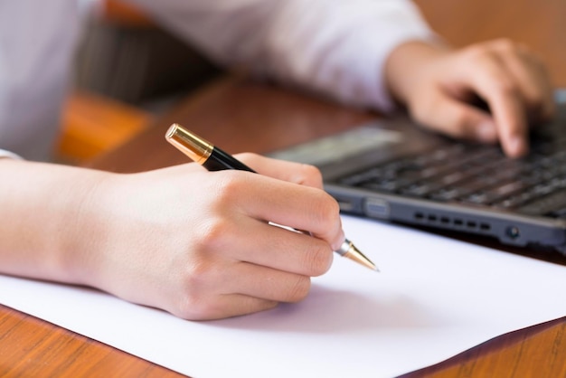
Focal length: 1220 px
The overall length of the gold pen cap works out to 2.6 centimeters.
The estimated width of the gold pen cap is 1.1 centimeters.
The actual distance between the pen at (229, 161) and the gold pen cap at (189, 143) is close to 2.8 centimeters.
